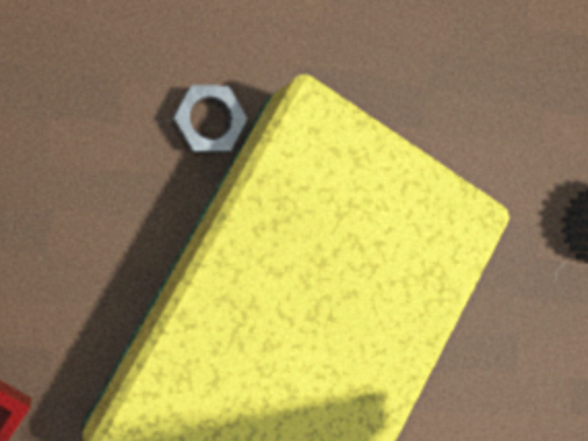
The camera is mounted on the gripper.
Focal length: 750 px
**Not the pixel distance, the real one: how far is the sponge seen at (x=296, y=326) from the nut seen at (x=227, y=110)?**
Around 5.9 centimeters.

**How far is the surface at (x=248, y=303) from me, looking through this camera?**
Around 17.1 centimeters.

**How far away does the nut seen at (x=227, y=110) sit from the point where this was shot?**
Around 19.3 centimeters.

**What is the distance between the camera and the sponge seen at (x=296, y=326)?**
Around 17.5 centimeters.

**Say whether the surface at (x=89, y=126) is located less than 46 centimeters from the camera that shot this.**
Yes.

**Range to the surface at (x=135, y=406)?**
Around 16.3 centimeters.

